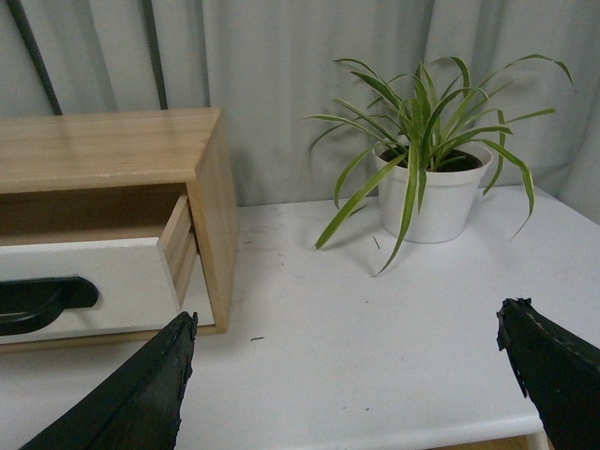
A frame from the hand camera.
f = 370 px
Need to know the nearer one: the surface at <435, 50> or the surface at <288, 421>.

the surface at <288, 421>

For this image, determine the depth of the surface at <532, 133>.

about 69.7 centimetres

Please report the distance between the lens and the surface at <82, 38>.

about 56.6 centimetres

How far from the camera would you say the surface at <320, 26> is?

about 58.8 centimetres

How far from the camera would you say the surface at <440, 218> is?

about 58.7 centimetres

From the camera, how far is the surface at <374, 152>?

about 61.6 centimetres

how far between the surface at <82, 38> and the surface at <288, 421>

about 61.2 centimetres

Can you estimate how far the surface at <374, 152> is from the surface at <532, 133>?

about 33.0 centimetres

